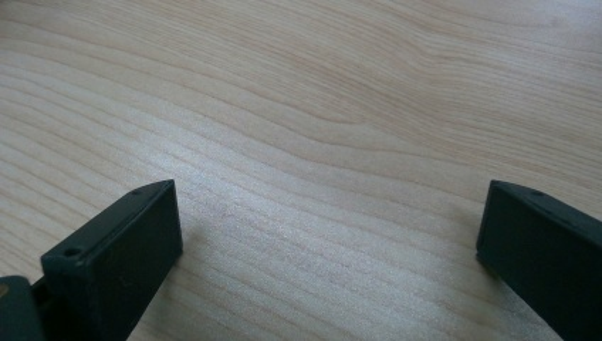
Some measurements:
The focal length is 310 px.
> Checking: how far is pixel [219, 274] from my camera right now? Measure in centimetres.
9.5
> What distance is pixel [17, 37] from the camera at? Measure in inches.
5.5
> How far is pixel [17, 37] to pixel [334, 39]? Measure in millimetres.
144
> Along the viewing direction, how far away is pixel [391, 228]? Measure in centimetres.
10.1
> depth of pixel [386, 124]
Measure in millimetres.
117
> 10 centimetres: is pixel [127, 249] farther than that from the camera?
No.
